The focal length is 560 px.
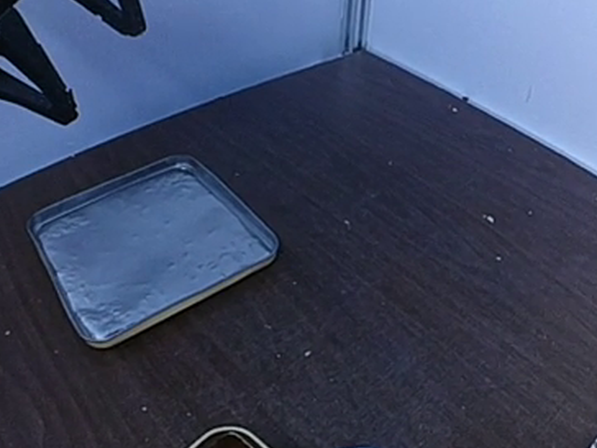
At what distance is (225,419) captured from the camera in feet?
1.191

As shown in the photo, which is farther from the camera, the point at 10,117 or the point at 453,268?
the point at 10,117

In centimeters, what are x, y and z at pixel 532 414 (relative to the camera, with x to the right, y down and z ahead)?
(16.6, 13.8, 36.0)

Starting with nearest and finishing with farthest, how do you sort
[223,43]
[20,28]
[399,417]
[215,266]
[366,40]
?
[20,28], [399,417], [215,266], [223,43], [366,40]

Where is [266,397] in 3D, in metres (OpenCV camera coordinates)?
(-0.024, 0.121, 0.378)

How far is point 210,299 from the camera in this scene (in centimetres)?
44.4

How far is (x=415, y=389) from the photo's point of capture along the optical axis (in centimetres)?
38.1

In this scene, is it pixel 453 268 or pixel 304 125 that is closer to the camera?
pixel 453 268

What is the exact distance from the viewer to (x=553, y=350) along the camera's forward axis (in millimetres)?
402

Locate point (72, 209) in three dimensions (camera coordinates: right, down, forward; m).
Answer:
(-0.224, -0.014, 0.523)

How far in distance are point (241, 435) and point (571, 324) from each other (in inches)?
11.39

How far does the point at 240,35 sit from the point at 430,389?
537 mm

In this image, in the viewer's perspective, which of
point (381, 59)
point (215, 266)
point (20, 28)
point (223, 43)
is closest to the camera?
point (20, 28)

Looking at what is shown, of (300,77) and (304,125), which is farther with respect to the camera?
(300,77)

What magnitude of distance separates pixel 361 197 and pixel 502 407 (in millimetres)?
252

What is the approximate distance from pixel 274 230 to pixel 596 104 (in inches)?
15.90

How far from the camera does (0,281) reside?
0.454 meters

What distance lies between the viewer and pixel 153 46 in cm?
65.4

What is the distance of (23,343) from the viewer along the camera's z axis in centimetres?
40.4

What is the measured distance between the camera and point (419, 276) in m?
0.465

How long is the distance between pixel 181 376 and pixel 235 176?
0.241m

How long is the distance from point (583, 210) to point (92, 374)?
0.494 metres

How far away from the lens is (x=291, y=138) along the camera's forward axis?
621 millimetres
